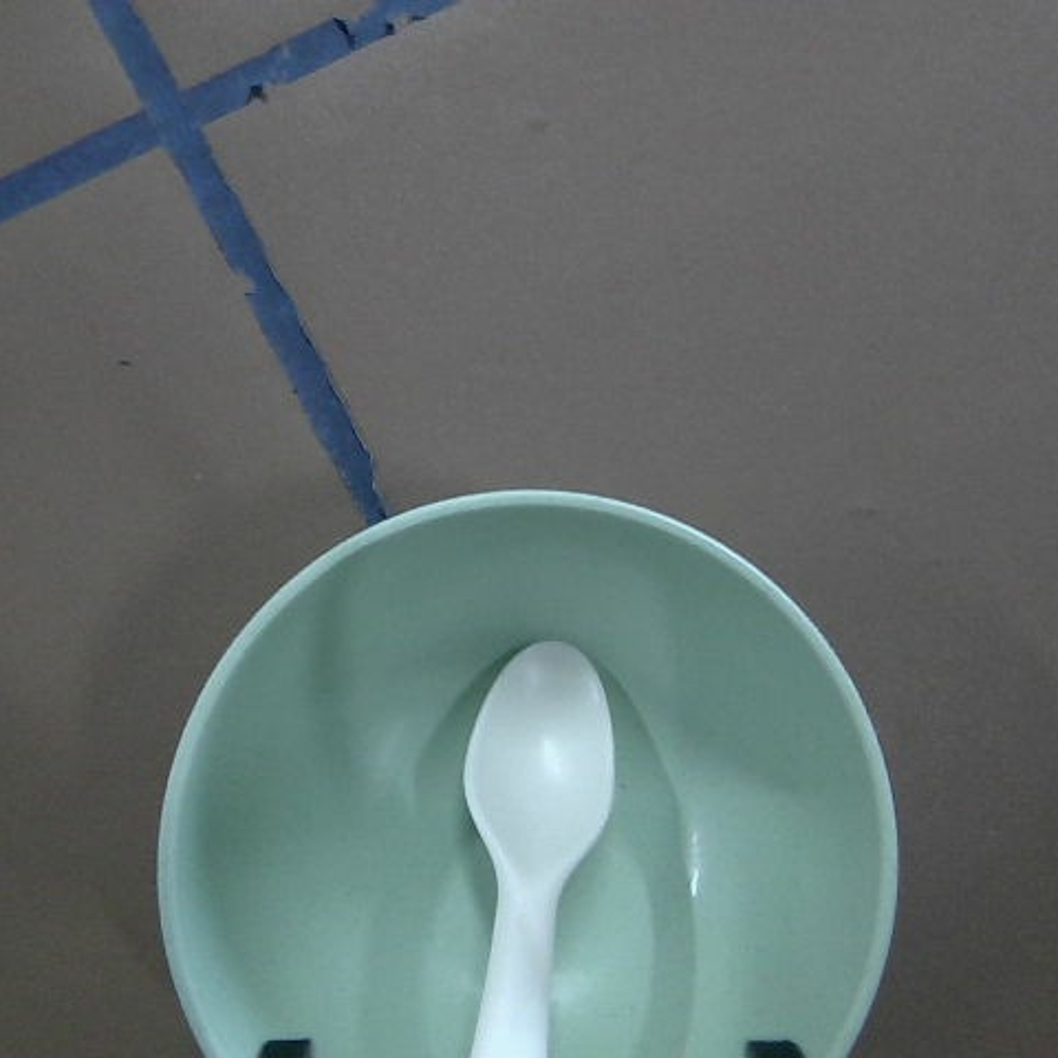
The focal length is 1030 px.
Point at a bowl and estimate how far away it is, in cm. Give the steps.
Location: (270, 748)
Edge pixels: (170, 774), (887, 774)
Span in the image = 887 - 170 = 717 px
True span ≈ 13.5 cm
Distance = focal length · true span / span in the image = 1030 · 13.5 / 717 = 19.4 cm
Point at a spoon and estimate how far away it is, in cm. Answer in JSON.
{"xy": [538, 761], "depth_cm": 22.9}
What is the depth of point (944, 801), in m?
0.246
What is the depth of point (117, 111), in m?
0.249
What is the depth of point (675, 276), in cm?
25.3
